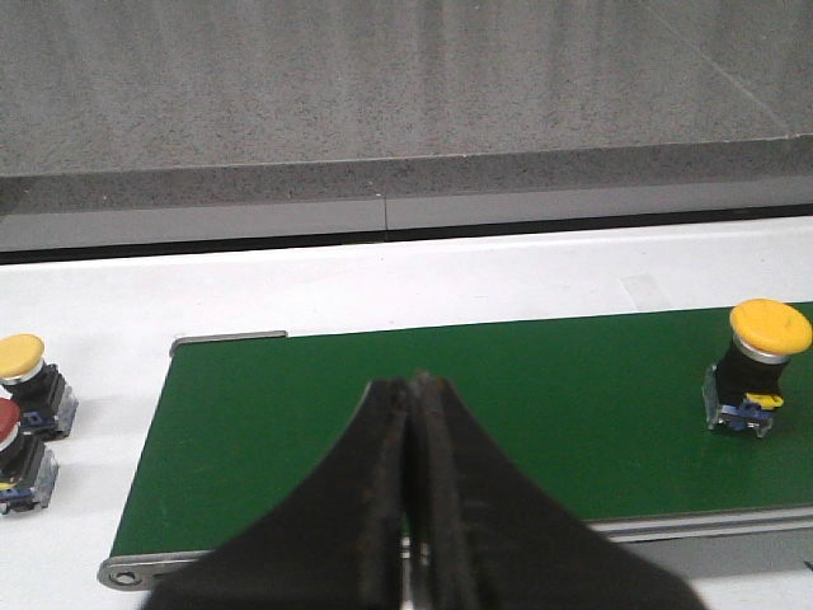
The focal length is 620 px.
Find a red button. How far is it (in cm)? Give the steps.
Pixel: (9, 412)
Edge pixels: (10, 400), (10, 435)
Span in the image = 435 − 400 = 35 px
True span ≈ 2.2 cm
Distance = focal length × true span / span in the image = 620 × 2.2 / 35 = 39.0 cm
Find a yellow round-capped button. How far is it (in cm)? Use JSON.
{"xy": [771, 327], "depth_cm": 33.5}
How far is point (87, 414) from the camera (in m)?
0.470
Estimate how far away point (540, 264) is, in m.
0.592
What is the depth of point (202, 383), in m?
0.401
